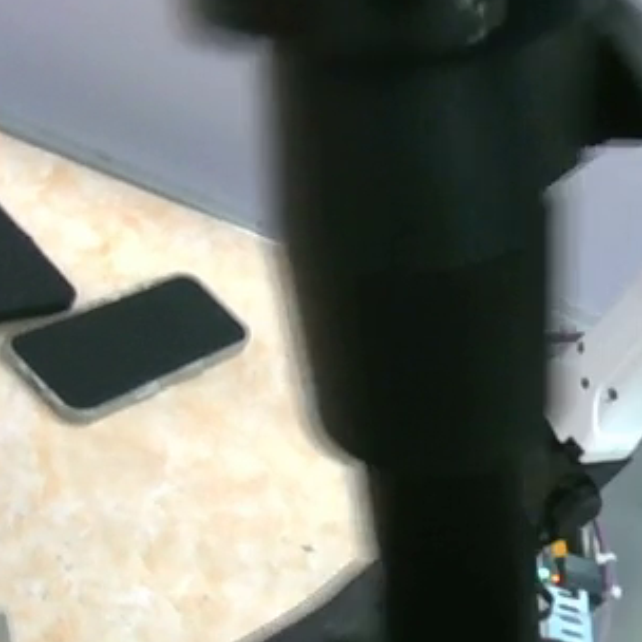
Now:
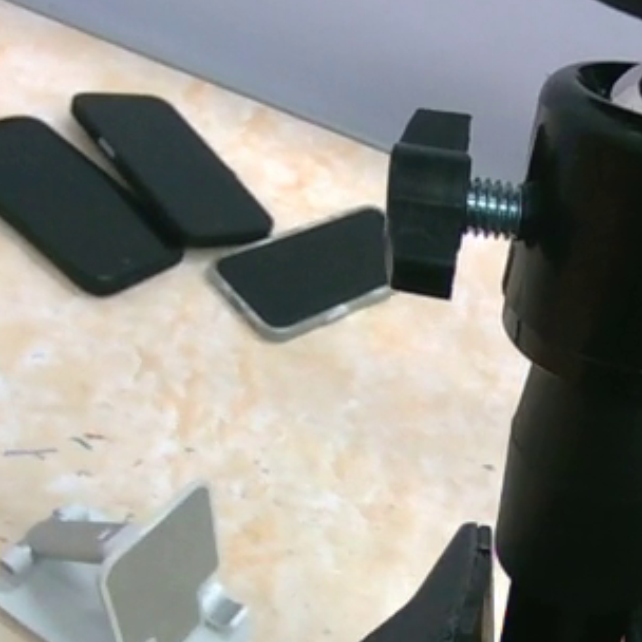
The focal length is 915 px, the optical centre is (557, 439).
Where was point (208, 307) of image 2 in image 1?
[1, 388]
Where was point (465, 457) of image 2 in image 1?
[283, 538]
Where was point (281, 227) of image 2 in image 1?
[85, 297]
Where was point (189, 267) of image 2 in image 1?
out of view
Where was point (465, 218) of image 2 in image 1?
moved
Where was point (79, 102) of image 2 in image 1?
out of view
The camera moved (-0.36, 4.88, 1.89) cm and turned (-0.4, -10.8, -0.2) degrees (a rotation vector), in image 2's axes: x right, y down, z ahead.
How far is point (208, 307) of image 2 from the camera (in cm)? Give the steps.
Same point in image 1: (1, 388)
Lens distortion: small
Corrected for the turn = (1, 388) rotated by (0.4, 10.8, 0.2) degrees = (215, 385)
Disparity in y = 385 − 307 = 78 px
Pixels from centre = 385 − 439 = -54 px
Depth = (focal length × move down − pixels from centre × move ahead) / disparity = (915 × 4.88 − (-54) × 1.89) / 78 = (4465.2 − (-102.06)) / 78 = 4567.26 / 78 = 58.6 cm
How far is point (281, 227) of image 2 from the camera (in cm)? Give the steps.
Same point in image 1: (85, 297)
Lens distortion: small
Corrected for the turn = (85, 297) rotated by (0.4, 10.8, 0.2) degrees = (286, 300)
Disparity in y = 300 − 227 = 73 px
Pixels from centre = 300 − 439 = -139 px
Depth = (focal length × move down − pixels from centre × move ahead) / disparity = (915 × 4.88 − (-139) × 1.89) / 73 = (4465.2 − (-262.71)) / 73 = 4727.91 / 73 = 64.8 cm
